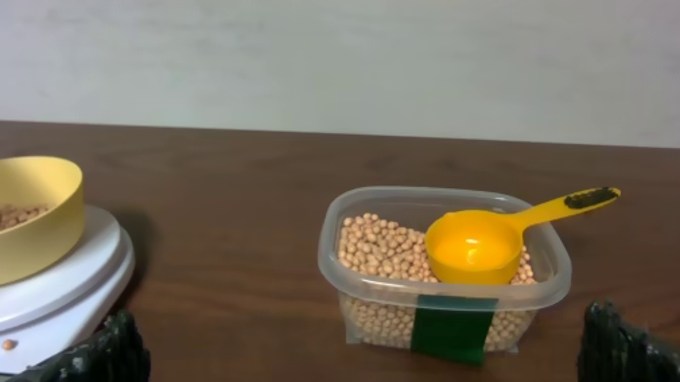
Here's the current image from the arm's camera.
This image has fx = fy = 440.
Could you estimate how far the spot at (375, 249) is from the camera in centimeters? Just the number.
30.3
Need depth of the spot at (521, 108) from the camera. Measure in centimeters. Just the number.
59.1
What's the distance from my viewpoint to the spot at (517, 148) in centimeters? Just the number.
58.9
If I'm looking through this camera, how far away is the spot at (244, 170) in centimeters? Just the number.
53.2
